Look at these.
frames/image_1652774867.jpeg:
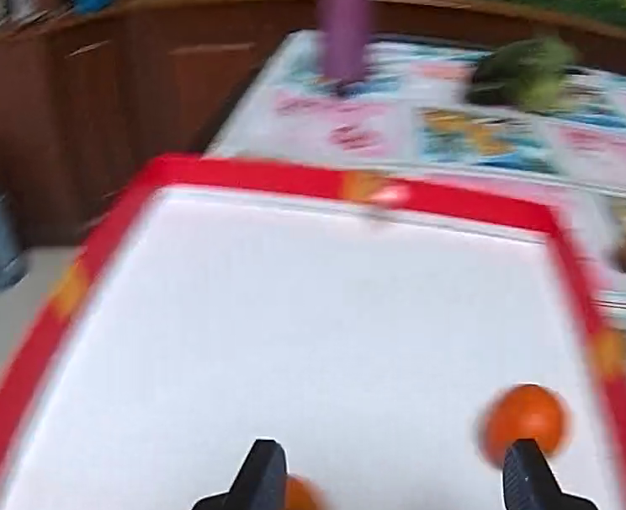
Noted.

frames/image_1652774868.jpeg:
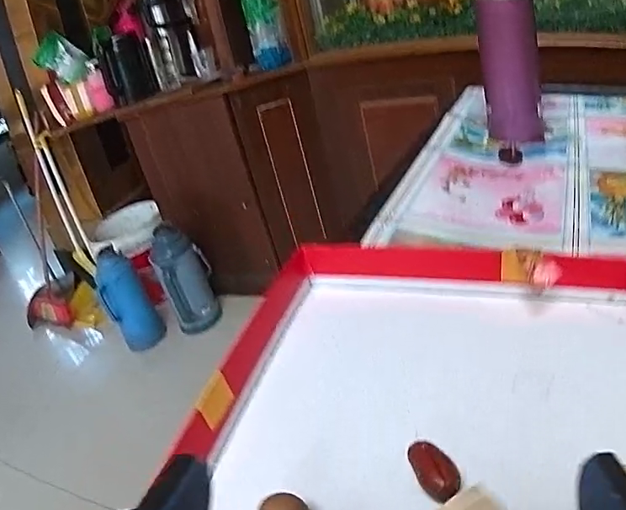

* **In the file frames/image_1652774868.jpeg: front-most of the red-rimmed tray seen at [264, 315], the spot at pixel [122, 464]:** red-rimmed tray seen at [264, 315]
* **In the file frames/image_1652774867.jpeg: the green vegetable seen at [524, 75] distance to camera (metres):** 0.498
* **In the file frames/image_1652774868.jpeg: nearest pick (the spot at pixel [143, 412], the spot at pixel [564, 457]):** spot at pixel [564, 457]
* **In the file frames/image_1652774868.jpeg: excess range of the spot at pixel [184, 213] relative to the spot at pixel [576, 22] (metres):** 0.565
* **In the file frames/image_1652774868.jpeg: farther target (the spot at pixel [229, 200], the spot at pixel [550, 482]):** spot at pixel [229, 200]
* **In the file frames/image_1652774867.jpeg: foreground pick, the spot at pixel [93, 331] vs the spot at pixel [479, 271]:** spot at pixel [93, 331]
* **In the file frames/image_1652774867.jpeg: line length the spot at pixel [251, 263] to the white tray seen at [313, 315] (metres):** 0.053
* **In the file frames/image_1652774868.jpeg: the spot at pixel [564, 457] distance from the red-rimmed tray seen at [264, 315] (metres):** 0.170
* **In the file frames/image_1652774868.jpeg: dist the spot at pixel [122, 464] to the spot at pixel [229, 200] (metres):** 0.826
